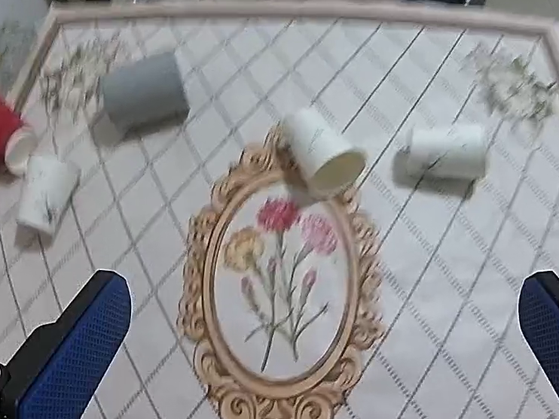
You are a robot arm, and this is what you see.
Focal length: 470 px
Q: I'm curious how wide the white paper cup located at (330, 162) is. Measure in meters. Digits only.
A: 0.059
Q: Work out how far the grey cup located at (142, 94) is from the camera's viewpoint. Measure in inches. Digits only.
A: 21.1
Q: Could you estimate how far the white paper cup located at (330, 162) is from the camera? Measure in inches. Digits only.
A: 19.6
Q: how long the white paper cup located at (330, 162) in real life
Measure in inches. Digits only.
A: 4.1
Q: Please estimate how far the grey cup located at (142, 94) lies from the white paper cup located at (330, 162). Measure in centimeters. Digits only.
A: 24.6
